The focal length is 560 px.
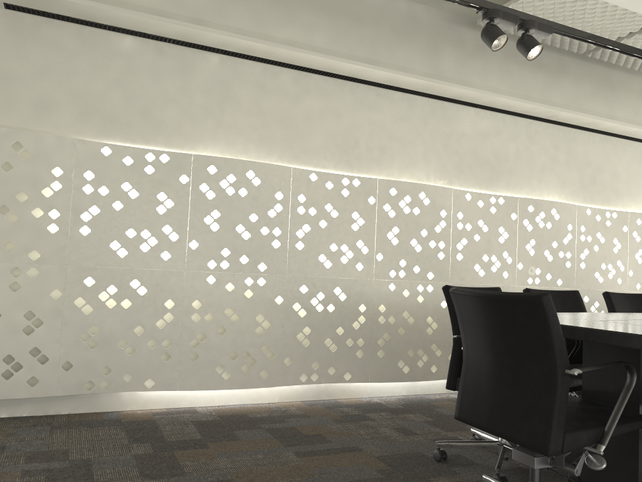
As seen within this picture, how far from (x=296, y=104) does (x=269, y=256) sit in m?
0.96

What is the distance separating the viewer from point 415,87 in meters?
3.64

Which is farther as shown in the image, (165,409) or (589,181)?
(589,181)

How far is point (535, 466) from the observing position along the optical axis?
1696 mm

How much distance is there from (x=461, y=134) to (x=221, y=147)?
69.0 inches

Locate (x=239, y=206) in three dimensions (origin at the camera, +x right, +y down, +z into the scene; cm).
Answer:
(-47, -20, 319)

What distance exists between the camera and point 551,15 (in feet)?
11.6

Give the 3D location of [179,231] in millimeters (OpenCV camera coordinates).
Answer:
(-776, -50, 3051)

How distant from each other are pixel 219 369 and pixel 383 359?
1.05 meters

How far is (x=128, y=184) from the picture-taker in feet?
9.87

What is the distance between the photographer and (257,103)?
10.9 ft

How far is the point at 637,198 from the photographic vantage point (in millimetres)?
4714

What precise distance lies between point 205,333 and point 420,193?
5.64 ft

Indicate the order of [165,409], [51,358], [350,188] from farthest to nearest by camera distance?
[350,188] → [165,409] → [51,358]

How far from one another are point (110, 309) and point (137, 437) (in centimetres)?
70

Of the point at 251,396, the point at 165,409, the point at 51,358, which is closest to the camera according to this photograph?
the point at 51,358

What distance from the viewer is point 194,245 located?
3144mm

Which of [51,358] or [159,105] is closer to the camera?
[51,358]

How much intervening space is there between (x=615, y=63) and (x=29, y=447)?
195 inches

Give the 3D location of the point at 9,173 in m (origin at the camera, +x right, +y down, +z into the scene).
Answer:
(-1.52, -0.33, 2.71)

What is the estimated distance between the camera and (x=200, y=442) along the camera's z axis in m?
2.48

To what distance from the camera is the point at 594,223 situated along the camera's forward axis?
174 inches

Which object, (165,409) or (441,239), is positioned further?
(441,239)
